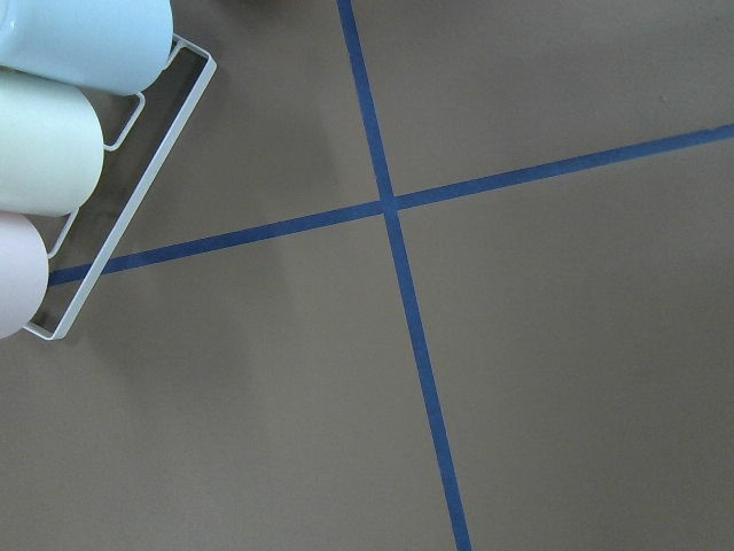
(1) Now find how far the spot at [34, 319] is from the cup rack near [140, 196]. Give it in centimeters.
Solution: 11.3 centimeters
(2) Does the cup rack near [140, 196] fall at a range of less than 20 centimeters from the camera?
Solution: no
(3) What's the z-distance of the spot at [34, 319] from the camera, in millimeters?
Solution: 374 millimeters
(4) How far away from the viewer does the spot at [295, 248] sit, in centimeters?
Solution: 37.7 centimeters
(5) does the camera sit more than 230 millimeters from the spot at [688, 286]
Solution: yes
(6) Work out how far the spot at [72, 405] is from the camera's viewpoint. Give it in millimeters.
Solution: 375 millimeters
